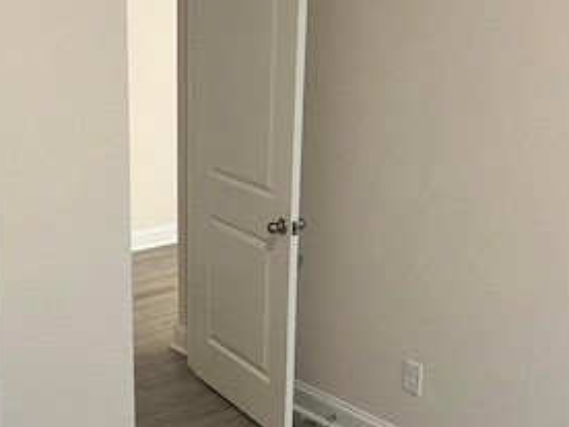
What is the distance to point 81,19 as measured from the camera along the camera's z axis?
109 inches

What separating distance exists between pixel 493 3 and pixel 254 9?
938 millimetres

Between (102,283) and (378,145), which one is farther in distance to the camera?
(378,145)

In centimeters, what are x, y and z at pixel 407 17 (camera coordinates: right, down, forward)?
(43, -70, 334)

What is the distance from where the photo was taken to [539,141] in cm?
300

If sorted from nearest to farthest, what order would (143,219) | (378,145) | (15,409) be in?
1. (15,409)
2. (378,145)
3. (143,219)

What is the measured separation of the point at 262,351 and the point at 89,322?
0.99m

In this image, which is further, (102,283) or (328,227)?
(328,227)

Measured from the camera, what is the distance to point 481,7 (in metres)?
3.10

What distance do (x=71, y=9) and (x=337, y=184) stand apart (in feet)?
4.60

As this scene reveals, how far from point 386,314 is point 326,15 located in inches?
47.2

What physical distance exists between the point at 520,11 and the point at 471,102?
340 mm

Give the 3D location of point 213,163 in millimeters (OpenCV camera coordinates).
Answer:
(-313, -215, 3955)

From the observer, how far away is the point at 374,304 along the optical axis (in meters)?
3.65

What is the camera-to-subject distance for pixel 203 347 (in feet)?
13.9

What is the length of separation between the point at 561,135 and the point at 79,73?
1.51 meters

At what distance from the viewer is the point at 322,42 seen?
367cm

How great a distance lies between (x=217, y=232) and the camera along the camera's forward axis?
401cm

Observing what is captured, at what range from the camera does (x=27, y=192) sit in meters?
2.74

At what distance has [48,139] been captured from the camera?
9.03 ft

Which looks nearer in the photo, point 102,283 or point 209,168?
point 102,283

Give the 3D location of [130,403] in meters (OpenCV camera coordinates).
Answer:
(-0.55, 0.67, 3.18)

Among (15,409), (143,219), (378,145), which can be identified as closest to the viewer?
(15,409)
